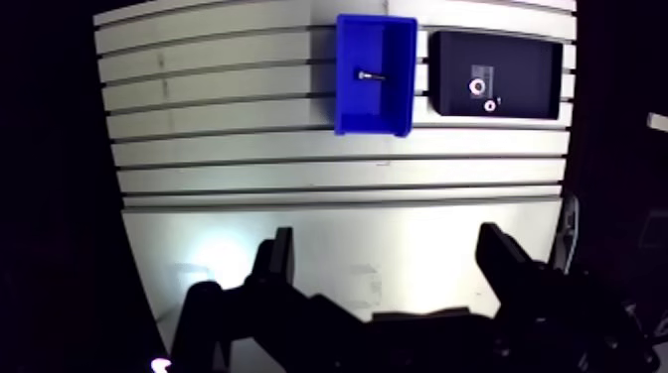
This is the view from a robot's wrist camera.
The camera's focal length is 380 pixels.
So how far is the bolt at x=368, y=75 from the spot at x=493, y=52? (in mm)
200 mm
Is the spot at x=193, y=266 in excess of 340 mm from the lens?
yes
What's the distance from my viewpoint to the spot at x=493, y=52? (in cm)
50.7 cm
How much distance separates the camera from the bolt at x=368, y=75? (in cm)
52.7 cm
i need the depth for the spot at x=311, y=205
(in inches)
24.1 in
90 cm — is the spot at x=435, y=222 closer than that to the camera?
yes
